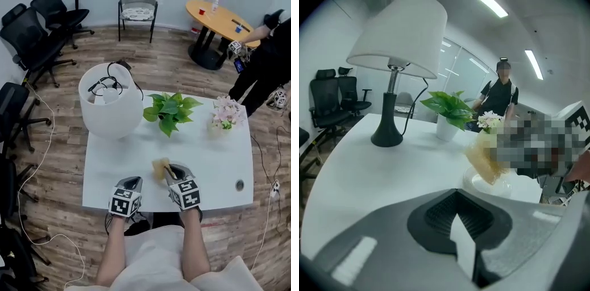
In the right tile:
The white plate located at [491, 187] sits 19.7 cm from the camera.
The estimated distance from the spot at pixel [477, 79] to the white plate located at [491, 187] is 280.5 cm.
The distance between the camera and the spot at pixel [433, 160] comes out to 23.7 cm.
